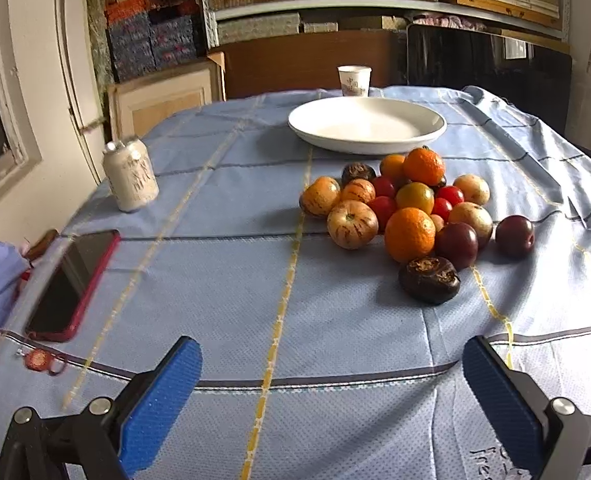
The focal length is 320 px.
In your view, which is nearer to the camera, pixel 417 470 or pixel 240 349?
pixel 417 470

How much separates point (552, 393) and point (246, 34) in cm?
167.0

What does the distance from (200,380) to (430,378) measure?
14.5 cm

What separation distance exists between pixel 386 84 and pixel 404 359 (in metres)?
1.50

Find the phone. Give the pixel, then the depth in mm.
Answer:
(73, 285), 280 mm

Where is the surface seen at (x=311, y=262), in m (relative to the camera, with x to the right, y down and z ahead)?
(0.014, 0.020, 0.278)

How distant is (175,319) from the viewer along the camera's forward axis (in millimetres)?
242

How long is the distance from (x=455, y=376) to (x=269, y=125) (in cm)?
55.0

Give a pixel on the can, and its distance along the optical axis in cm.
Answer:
(131,175), 36.9 cm

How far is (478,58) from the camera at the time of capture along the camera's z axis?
114.4 cm

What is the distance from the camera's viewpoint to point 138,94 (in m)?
1.37

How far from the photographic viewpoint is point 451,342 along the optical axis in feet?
0.60

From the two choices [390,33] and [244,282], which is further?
[390,33]

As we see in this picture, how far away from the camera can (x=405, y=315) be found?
0.21 metres

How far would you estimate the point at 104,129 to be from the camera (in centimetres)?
144.9

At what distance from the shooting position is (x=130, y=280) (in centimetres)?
28.8

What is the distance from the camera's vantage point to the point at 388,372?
172mm

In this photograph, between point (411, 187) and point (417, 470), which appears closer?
point (417, 470)

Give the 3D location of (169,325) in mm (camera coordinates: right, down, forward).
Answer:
(-104, 68, 238)
